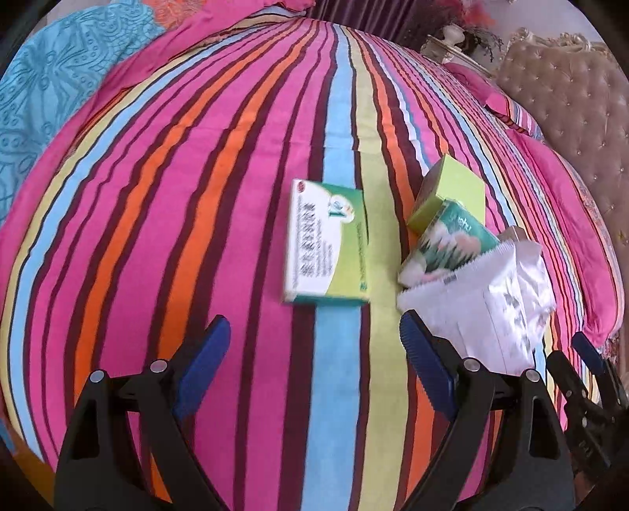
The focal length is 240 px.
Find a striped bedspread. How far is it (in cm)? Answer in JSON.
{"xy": [157, 236], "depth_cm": 14.6}
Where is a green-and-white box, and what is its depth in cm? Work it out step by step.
Pixel: (326, 243)
Edge pixels: (287, 240), (368, 240)
Apparent size = 368 − 287 = 81 px
True size ≈ 5.2 cm
Distance from the camera = focal length × true size / apparent size = 240 × 5.2 / 81 = 15.4 cm
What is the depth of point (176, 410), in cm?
5.2
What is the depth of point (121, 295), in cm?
12.1
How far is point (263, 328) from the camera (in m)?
0.137
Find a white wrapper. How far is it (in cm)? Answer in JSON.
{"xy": [491, 306], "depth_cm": 11.4}
